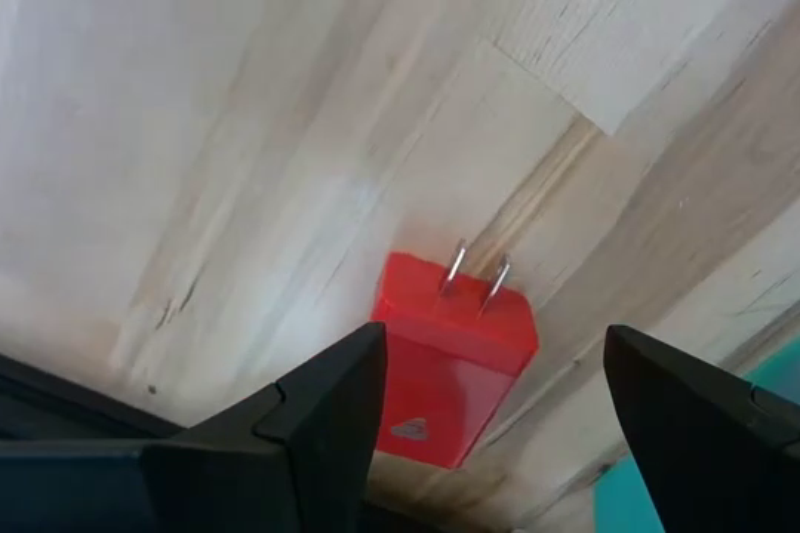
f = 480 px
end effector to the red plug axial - 21mm
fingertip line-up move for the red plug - left 10mm; down 12mm
